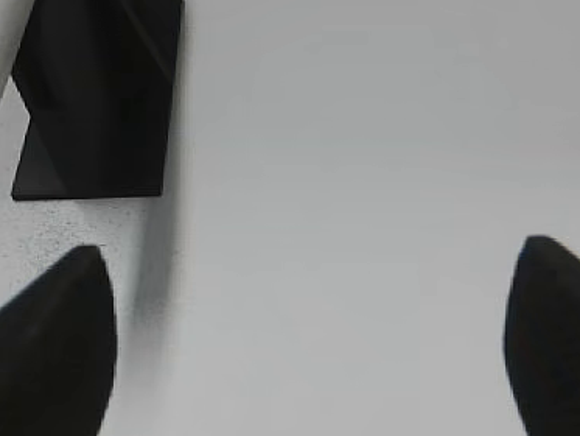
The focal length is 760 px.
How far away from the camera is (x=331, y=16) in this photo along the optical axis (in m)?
0.469

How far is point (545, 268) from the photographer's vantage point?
0.105 m

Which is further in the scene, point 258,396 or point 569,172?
point 569,172

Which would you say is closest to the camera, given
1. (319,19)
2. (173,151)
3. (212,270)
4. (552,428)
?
(552,428)

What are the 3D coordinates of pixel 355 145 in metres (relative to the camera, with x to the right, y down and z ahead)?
(0.036, -0.040, 0.417)

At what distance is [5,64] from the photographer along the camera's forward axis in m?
0.275

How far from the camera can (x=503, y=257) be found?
0.378 metres

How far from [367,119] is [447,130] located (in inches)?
1.76

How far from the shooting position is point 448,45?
452 mm

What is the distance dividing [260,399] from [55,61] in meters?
0.173

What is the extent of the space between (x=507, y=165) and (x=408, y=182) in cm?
5.6

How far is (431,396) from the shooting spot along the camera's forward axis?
0.345 metres

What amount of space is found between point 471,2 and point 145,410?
309 millimetres

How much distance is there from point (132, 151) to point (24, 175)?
0.057 metres

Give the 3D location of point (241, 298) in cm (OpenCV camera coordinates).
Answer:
(-2.3, 3.8, 37.3)

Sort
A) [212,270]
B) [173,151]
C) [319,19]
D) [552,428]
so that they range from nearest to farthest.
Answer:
1. [552,428]
2. [212,270]
3. [173,151]
4. [319,19]

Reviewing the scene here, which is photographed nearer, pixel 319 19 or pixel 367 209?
pixel 367 209

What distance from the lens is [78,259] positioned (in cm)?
11.1

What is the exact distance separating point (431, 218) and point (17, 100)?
0.801ft

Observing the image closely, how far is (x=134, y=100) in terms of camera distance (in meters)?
0.435

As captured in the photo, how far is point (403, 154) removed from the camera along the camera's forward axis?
412mm

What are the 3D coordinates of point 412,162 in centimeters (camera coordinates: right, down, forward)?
(6.6, -3.0, 40.9)

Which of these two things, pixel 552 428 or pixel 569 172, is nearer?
pixel 552 428
